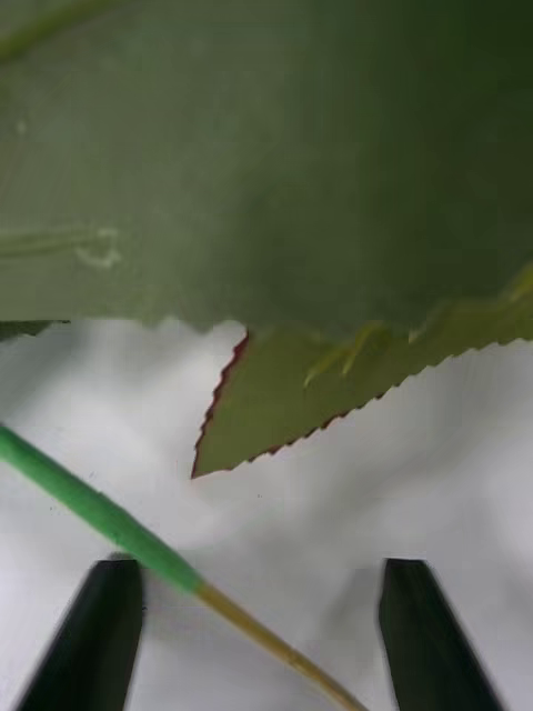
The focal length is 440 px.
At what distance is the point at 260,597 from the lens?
0.113 m

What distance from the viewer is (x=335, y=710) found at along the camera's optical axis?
0.117m

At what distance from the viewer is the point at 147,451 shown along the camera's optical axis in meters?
0.103

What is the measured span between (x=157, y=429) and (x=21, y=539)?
1.69 inches

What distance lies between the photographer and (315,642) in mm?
117

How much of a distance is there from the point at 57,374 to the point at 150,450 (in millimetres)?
27

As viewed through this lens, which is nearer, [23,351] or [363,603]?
[23,351]

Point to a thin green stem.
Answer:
(101,513)

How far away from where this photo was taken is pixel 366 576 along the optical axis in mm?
115

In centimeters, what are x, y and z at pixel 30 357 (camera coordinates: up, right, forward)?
(0.0, -5.2, 9.7)

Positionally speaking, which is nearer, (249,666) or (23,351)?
(23,351)

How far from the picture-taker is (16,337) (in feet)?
0.313

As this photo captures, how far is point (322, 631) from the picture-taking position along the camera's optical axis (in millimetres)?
117

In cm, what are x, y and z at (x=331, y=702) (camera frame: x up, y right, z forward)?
(-9.7, 1.9, 12.0)

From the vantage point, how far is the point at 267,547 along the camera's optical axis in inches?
4.28

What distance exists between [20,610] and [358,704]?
9.5cm

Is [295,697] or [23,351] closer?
[23,351]

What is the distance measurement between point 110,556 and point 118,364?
0.048 meters
